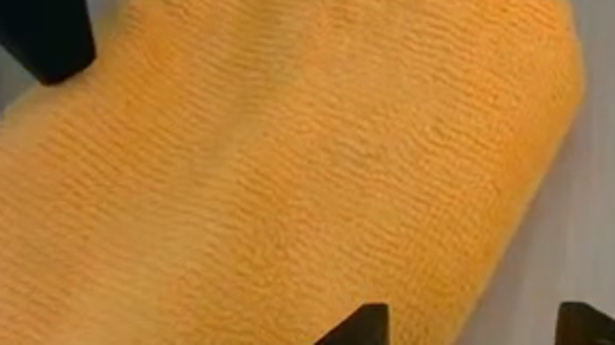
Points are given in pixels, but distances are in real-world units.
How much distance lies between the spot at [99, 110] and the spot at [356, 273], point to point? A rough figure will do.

6 centimetres

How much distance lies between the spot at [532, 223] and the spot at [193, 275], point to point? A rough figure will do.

7 centimetres

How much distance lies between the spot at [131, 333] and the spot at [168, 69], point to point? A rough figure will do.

6 centimetres

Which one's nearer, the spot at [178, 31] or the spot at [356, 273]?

the spot at [356, 273]

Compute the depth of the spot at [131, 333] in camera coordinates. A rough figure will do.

13 centimetres

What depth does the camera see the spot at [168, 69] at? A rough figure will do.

16 centimetres

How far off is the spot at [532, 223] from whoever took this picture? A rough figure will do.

15 centimetres

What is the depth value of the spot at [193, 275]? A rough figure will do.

14 centimetres

